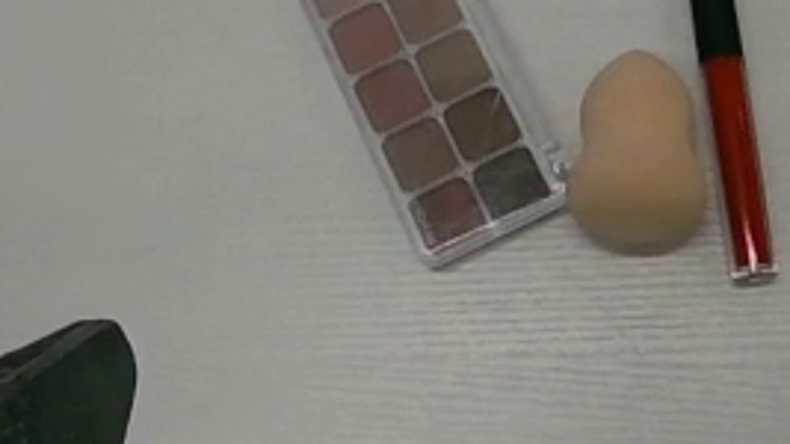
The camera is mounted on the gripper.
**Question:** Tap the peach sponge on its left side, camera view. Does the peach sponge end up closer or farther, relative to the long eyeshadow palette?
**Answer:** Farther.

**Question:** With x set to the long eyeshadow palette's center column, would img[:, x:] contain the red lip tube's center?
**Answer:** Yes.

